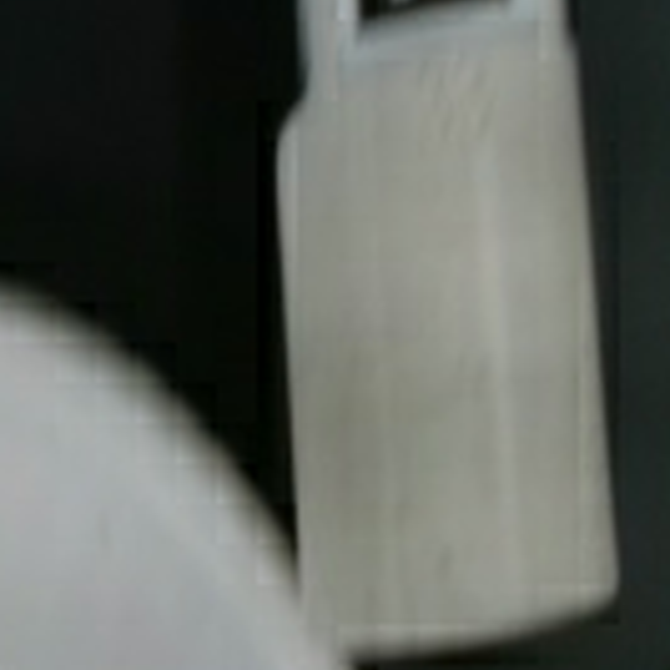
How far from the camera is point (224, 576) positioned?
5.07 inches

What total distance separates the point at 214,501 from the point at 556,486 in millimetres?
49

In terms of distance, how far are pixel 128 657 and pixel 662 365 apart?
0.095 m

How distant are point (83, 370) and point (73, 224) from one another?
22mm

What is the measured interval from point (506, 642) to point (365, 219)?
0.060 metres

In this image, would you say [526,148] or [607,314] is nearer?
[526,148]

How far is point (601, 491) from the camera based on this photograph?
0.104 m

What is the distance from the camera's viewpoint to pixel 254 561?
120mm

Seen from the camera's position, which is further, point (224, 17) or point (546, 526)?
point (224, 17)

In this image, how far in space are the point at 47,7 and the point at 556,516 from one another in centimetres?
9.4

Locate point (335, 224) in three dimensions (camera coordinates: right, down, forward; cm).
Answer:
(0.0, -0.8, 10.4)

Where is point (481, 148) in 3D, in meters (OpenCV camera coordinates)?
(0.018, -0.013, 0.101)

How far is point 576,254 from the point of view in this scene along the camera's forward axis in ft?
0.344

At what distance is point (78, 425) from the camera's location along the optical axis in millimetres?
121

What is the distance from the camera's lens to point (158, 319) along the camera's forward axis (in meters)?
0.135

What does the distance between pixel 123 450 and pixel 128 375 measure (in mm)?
16

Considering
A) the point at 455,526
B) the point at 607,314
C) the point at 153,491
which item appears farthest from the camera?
the point at 607,314

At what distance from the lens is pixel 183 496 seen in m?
0.121

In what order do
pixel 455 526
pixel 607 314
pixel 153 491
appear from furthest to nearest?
pixel 607 314 > pixel 153 491 > pixel 455 526

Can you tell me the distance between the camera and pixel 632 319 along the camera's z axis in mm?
142

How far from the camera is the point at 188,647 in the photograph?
13.1 centimetres

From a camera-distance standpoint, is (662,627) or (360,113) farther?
(662,627)

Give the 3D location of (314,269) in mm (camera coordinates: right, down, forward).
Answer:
(-3, -5, 106)
